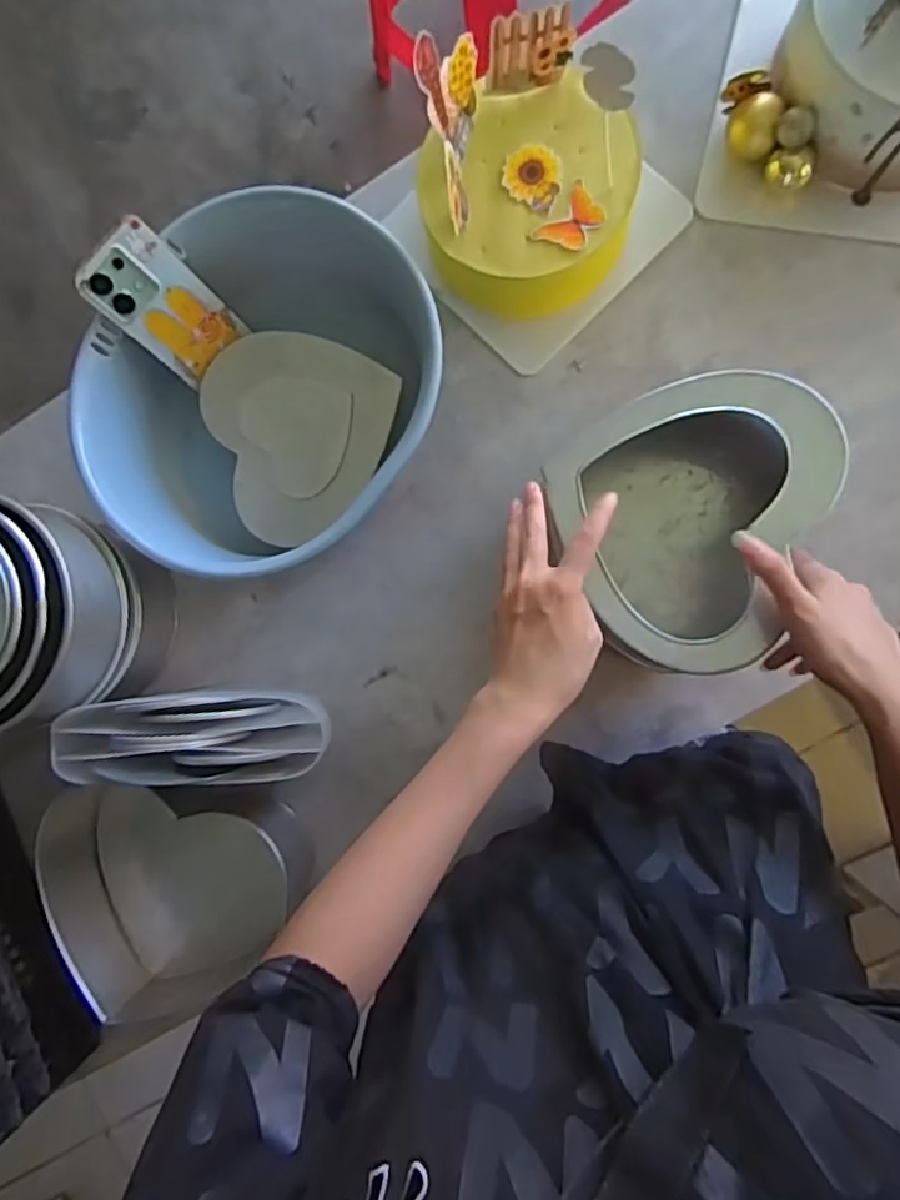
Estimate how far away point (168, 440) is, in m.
0.570
